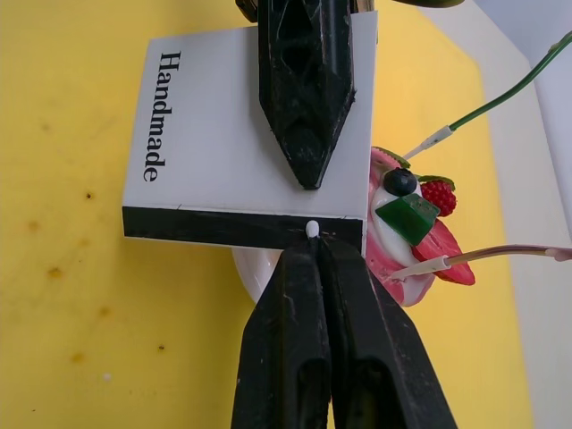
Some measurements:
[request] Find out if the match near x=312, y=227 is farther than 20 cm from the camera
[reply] no
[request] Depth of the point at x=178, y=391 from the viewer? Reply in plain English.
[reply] About 17 cm.
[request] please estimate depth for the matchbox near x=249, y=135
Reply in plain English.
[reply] I'd say 12 cm.
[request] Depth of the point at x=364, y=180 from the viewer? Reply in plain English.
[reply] About 11 cm.
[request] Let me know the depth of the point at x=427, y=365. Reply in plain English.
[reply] The camera is 6 cm from the point at x=427, y=365.
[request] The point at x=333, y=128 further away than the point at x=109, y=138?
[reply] no
